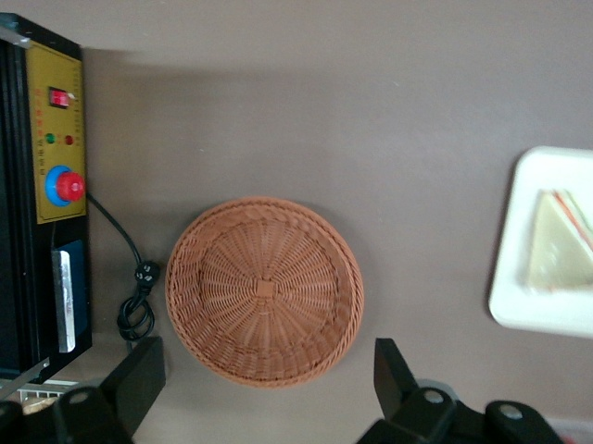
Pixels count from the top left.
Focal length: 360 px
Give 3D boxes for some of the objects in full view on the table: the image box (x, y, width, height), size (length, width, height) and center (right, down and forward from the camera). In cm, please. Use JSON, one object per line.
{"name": "brown wicker basket", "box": [166, 197, 197, 191], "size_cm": [28.3, 27.8, 5.8], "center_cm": [-4.6, 10.5, 54.3]}

